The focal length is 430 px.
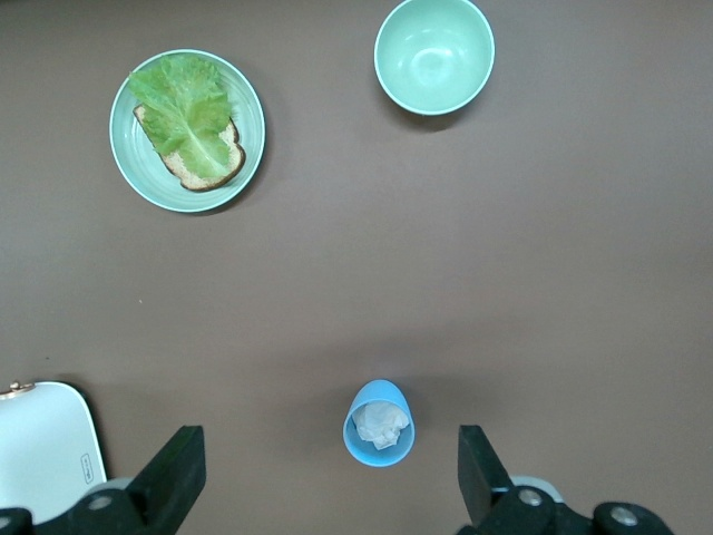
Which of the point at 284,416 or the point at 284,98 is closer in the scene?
the point at 284,98

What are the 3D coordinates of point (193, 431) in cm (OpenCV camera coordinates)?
(-5.5, 5.3, 14.2)

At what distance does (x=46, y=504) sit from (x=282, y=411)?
28.2 centimetres

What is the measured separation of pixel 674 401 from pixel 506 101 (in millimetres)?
443

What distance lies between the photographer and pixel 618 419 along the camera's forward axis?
56.2cm

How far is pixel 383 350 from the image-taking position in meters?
0.572

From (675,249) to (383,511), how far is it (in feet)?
1.687

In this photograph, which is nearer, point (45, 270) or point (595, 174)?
point (595, 174)

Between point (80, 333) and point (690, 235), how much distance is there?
2.673 ft

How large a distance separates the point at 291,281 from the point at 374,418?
0.203 m

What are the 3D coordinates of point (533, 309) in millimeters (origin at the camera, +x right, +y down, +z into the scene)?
(223, 48, 556)

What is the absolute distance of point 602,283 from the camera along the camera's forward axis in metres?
0.548

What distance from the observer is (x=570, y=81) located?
0.529m

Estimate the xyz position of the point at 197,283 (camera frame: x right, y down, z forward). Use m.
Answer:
(-0.218, 0.015, 0.578)

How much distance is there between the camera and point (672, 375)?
1.815ft

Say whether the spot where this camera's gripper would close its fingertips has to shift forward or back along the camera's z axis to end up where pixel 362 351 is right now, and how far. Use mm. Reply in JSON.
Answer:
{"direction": "forward", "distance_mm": 409}

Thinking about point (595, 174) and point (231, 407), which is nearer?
point (595, 174)

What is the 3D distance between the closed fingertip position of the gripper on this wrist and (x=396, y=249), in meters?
0.410

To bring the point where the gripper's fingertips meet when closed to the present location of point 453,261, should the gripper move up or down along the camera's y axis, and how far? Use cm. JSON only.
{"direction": "up", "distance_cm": 7.6}

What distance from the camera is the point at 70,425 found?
1.815 feet

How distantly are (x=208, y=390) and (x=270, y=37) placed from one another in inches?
18.61

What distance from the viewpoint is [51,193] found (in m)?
0.580

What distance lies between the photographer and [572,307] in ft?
1.813

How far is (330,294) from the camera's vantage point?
0.569m

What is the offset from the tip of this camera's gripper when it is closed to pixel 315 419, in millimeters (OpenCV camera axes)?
(-50, 138, 421)
